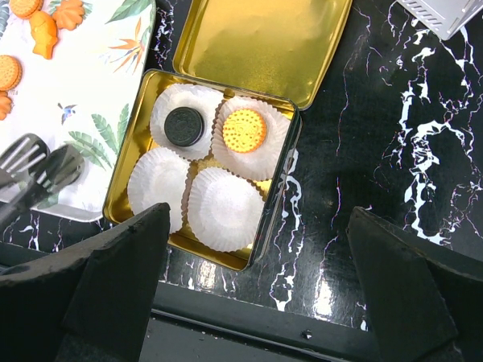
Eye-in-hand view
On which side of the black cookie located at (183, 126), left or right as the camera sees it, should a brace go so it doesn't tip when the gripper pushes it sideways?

left

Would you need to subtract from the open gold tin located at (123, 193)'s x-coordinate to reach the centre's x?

no

